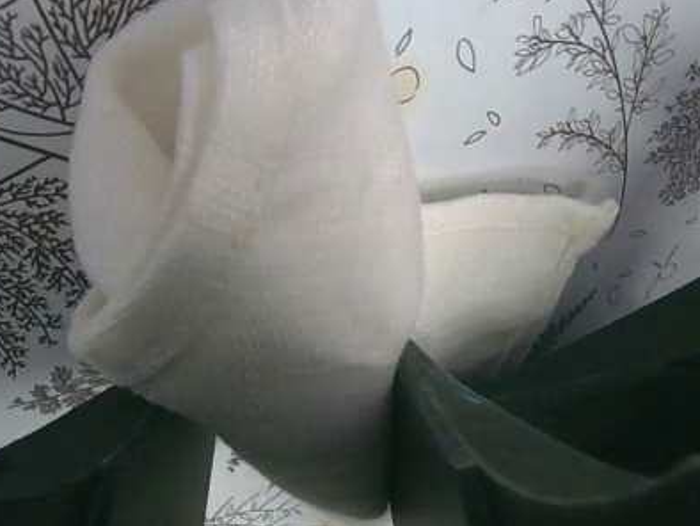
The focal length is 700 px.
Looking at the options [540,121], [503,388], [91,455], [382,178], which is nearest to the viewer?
[91,455]

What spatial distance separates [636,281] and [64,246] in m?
0.169

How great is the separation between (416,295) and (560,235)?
0.205 feet

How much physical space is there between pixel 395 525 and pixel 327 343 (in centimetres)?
3.5

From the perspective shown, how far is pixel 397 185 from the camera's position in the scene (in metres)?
0.115

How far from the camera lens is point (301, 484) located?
0.128 metres

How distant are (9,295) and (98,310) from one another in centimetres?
3.8

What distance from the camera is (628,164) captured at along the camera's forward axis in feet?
0.588

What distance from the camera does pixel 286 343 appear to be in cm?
10.4

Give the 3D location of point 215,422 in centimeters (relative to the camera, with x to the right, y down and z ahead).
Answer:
(-2.1, 2.5, 11.0)

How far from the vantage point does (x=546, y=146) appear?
0.161m

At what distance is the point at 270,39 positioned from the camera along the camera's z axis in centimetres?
9.1

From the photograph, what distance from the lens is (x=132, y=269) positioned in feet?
0.300

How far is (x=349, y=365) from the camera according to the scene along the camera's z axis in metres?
0.113

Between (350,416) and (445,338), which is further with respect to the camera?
(445,338)

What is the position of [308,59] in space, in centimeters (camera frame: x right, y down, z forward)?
(-0.6, -2.8, 9.4)

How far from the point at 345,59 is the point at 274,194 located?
0.074 feet

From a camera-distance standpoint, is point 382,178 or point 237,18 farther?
point 382,178

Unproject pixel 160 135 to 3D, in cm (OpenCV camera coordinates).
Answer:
(-2.6, -1.7, 9.4)

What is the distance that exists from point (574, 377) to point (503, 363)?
0.030m

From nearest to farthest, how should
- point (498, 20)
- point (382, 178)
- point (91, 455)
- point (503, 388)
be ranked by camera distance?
point (91, 455), point (382, 178), point (498, 20), point (503, 388)

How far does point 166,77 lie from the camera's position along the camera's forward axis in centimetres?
9.4

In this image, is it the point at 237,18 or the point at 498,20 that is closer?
the point at 237,18
